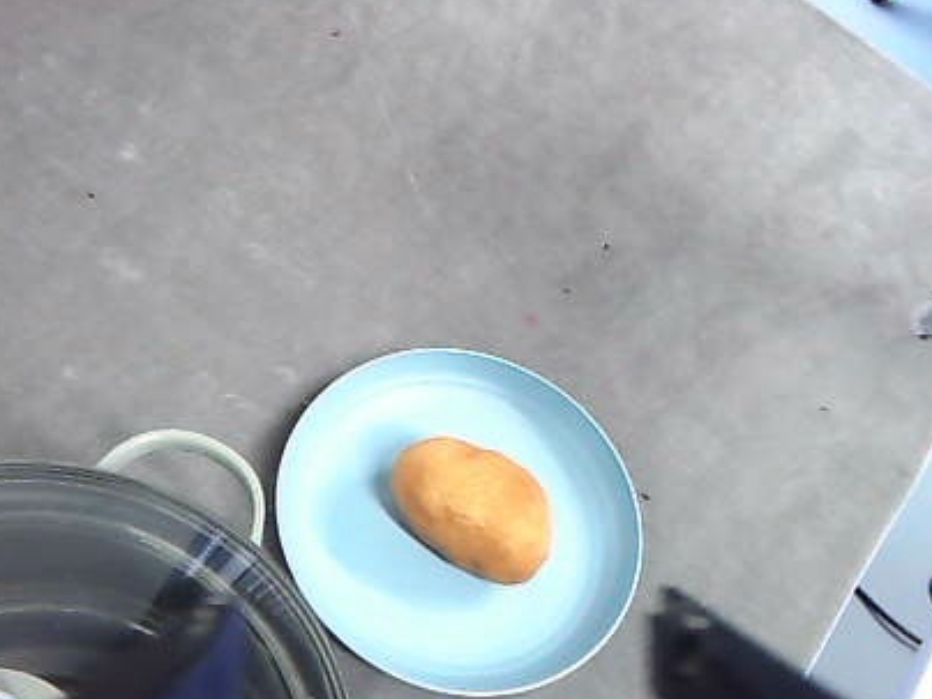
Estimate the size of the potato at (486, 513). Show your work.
Physical size ~ 9.1 cm
Edge pixels: (398, 460), (550, 551)
Size in pixels = sqrt((550 - 398)**2 + (551 - 460)**2) = 177 px
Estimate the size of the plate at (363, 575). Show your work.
Physical size ~ 20.0 cm
Edge pixels: (310, 403), (603, 638)
Size in pixels = sqrt((603 - 310)**2 + (638 - 403)**2) = 376 px
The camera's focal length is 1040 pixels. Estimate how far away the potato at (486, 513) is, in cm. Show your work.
Distance from the camera = focal length * physical size / size in pixels = 1040 * 9.1 / 177 = 53.5 cm
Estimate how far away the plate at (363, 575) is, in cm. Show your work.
Distance from the camera = focal length * physical size / size in pixels = 1040 * 20.0 / 376 = 55.3 cm
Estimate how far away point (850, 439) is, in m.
0.66
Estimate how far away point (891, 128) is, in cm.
82.4
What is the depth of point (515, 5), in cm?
79.5
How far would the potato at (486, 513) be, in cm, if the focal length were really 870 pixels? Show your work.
Distance from the camera = focal length * physical size / size in pixels = 870 * 9.1 / 177 = 44.7 cm
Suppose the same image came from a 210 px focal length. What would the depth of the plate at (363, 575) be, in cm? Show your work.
Distance from the camera = focal length * physical size / size in pixels = 210 * 20.0 / 376 = 11.2 cm
